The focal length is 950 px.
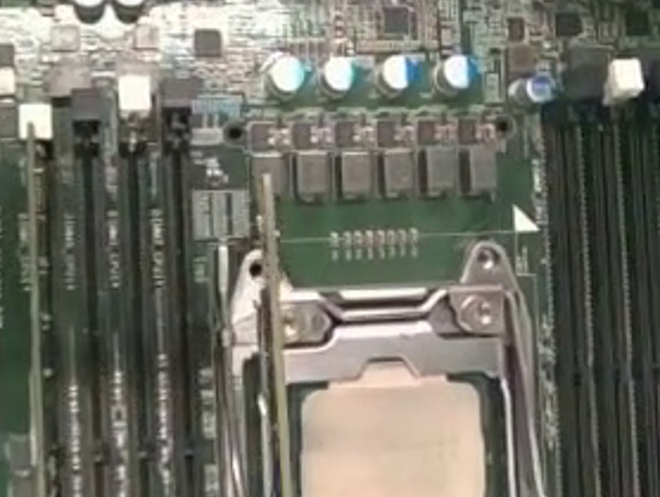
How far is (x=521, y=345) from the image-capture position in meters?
0.233

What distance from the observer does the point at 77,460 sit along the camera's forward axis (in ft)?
0.694

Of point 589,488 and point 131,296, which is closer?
point 131,296

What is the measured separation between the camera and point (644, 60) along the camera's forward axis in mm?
231

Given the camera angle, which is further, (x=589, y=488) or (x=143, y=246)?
(x=589, y=488)

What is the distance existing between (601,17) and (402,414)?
0.364 feet

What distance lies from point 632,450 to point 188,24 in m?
0.150

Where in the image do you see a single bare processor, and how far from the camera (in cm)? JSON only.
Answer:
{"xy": [397, 457], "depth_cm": 22.2}

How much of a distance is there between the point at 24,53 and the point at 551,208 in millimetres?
132

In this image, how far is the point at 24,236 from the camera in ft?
0.689

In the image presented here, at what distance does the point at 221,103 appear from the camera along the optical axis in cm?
22.0

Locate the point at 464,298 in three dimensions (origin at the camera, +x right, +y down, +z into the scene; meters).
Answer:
(0.031, 0.012, 0.229)

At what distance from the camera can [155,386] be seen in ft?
0.707

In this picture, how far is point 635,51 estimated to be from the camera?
0.243 meters

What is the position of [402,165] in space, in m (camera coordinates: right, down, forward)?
(0.017, -0.020, 0.224)

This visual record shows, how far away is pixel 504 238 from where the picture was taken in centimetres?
23.6
